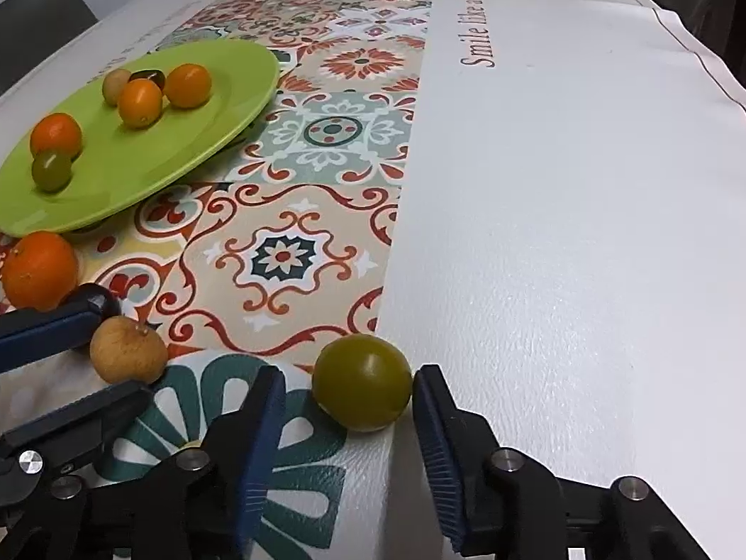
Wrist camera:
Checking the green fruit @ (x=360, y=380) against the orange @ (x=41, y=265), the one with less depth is the green fruit.
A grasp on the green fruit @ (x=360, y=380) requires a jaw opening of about 29mm.
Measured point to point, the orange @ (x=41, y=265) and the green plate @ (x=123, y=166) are 97mm apart.
